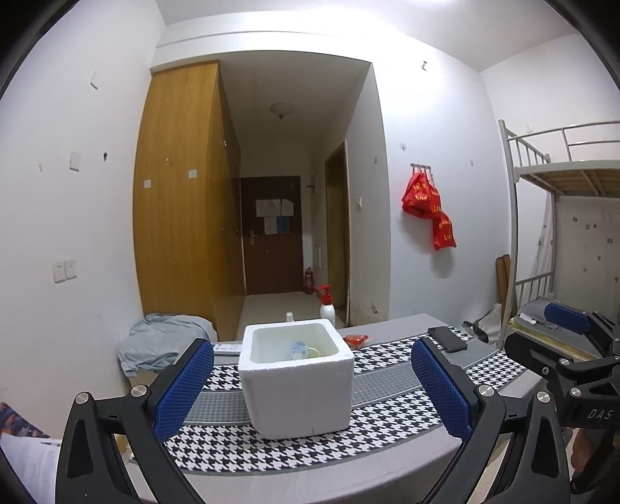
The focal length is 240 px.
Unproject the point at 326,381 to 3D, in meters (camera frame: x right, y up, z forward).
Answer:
(0.022, -0.168, 0.333)

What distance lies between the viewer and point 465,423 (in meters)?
0.057

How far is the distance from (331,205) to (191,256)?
2068 mm

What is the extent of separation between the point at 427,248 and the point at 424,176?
0.554 m

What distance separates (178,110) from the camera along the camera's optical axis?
1267 mm

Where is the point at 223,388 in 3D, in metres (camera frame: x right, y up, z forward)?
(-0.208, -0.280, 0.490)

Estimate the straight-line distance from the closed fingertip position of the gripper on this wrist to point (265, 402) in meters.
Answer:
0.261

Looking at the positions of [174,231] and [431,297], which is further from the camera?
[431,297]

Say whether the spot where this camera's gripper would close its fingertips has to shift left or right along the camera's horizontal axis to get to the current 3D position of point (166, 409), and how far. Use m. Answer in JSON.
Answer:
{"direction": "left", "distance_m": 0.052}

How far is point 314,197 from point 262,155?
4.001ft

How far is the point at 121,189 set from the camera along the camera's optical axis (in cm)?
114.4

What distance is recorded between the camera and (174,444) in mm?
292

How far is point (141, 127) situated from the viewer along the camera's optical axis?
3.999 feet

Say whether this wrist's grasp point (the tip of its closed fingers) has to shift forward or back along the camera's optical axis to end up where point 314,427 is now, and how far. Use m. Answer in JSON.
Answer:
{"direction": "forward", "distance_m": 0.215}

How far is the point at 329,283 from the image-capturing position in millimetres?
3241

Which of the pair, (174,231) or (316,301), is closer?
(174,231)

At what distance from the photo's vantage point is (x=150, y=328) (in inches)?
51.16

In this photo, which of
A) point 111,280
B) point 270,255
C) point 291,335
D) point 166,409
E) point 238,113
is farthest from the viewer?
point 270,255

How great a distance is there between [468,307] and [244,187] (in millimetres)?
3727

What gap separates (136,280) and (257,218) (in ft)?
9.102

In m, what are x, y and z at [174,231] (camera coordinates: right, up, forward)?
(-0.934, 0.261, 1.420)

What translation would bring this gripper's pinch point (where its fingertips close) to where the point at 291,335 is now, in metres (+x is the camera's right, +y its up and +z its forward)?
(-0.041, -0.101, 0.351)

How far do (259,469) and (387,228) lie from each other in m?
1.650

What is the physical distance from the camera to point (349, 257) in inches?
97.65

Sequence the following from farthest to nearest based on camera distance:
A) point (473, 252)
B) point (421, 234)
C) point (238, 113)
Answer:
point (238, 113) > point (473, 252) > point (421, 234)

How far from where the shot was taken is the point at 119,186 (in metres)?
1.109

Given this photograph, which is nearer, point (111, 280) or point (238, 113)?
point (111, 280)
